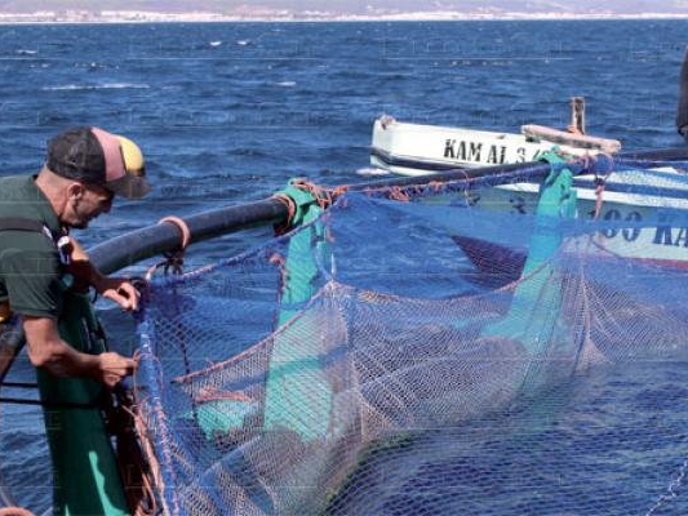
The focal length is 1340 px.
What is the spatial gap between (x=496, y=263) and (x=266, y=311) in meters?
1.75

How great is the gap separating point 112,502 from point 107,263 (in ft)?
2.32

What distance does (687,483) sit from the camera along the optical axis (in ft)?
18.2

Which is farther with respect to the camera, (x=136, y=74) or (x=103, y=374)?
(x=136, y=74)

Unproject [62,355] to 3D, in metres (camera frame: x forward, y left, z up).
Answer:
(3.26, 0.69, -0.24)

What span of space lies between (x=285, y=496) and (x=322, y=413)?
335 mm

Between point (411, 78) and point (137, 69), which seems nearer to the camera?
point (411, 78)

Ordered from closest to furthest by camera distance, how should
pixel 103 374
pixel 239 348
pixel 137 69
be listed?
pixel 103 374, pixel 239 348, pixel 137 69

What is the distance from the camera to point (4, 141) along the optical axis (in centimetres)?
2805

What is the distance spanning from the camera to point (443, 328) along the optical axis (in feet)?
16.5

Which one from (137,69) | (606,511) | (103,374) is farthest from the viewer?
(137,69)

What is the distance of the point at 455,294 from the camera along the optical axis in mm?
5725

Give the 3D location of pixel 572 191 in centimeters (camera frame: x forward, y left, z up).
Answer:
(612, -105, 30)

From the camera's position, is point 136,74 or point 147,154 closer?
point 147,154

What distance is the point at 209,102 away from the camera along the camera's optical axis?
41.0m

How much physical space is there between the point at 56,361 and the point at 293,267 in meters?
1.59

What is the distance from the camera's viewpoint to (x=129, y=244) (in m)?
4.06

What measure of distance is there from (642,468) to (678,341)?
2.29 feet

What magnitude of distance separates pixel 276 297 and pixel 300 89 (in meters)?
43.2

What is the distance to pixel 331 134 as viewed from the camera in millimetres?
29548

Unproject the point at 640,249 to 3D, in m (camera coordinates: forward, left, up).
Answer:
(6.15, -1.37, 0.04)

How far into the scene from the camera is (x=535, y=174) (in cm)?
595

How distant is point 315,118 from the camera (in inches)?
1342
